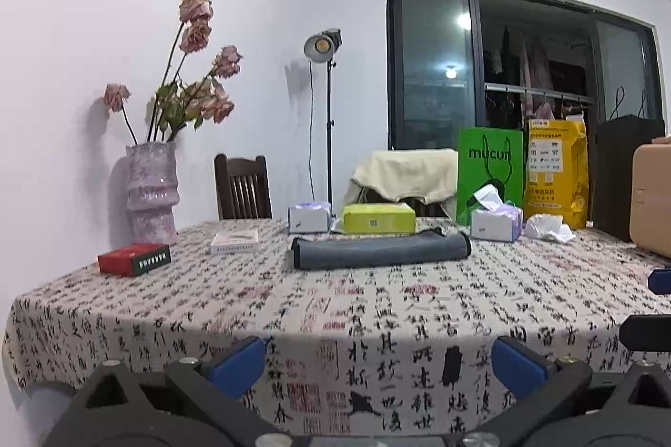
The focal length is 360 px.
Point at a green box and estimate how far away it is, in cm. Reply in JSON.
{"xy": [379, 218], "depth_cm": 82.2}
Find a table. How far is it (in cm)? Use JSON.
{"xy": [429, 310], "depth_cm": 38.2}
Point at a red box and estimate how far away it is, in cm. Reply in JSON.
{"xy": [135, 259], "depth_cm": 48.3}
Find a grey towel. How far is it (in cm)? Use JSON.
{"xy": [379, 253], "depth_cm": 55.4}
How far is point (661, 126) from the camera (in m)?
0.626
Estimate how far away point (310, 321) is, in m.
0.354
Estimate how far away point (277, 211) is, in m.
1.743
